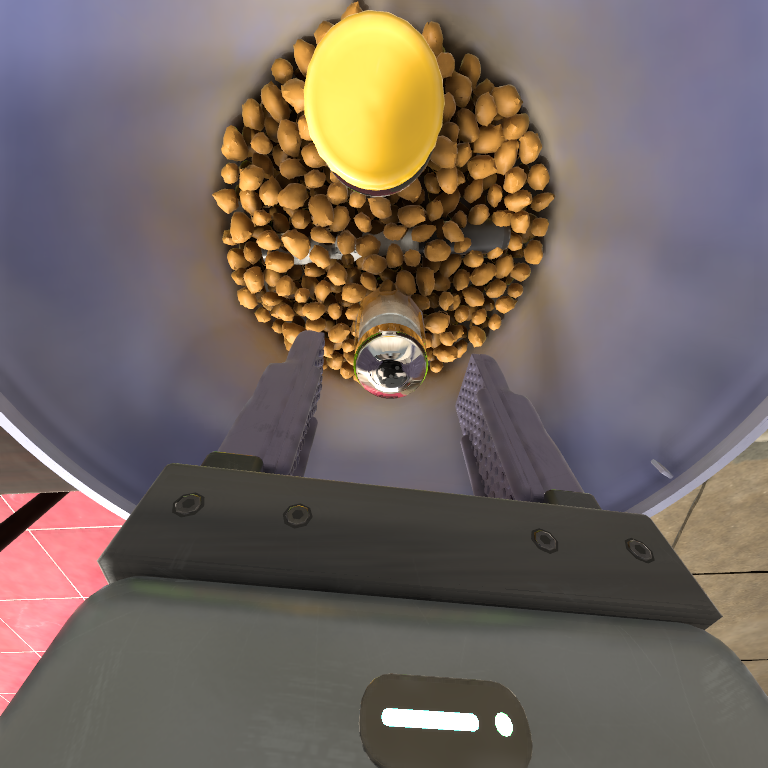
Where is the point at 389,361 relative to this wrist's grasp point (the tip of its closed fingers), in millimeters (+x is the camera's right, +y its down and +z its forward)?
(-2, -4, -6)

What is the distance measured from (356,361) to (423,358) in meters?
0.029

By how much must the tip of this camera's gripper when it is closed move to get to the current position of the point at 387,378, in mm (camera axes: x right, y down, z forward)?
(-3, 3, -3)

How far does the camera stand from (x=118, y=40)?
0.353 feet

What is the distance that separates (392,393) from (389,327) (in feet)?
0.095

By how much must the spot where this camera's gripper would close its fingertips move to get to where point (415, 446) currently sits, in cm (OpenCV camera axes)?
(1.3, 4.0, 3.9)

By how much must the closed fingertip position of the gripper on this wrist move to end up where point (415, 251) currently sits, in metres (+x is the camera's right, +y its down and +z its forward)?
(0.012, -0.064, 0.033)

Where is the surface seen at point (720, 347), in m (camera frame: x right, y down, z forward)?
(0.109, -0.012, 0.115)

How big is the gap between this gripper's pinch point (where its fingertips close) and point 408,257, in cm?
7.1

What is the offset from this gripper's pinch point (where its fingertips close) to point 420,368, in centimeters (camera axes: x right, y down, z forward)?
(1.2, -0.1, 0.0)

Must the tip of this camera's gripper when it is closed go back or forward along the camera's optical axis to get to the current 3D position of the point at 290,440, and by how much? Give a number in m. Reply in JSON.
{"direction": "back", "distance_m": 0.064}

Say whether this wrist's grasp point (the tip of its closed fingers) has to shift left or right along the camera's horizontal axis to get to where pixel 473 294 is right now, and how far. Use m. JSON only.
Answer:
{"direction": "right", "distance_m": 0.048}

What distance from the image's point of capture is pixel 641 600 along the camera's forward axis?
5.6 cm

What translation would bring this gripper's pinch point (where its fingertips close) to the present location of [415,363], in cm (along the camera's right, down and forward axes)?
(0.9, -0.3, -0.2)

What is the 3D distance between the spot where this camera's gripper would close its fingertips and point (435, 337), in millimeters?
72

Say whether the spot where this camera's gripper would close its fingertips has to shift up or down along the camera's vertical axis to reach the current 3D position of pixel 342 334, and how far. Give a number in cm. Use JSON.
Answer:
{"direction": "up", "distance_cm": 2.3}

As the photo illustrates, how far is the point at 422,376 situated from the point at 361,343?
3.1 cm

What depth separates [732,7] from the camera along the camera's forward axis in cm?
8.8

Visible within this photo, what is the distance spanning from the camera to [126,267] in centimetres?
14.0

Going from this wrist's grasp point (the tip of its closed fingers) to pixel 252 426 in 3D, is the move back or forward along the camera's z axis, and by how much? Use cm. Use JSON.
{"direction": "back", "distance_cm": 6.4}
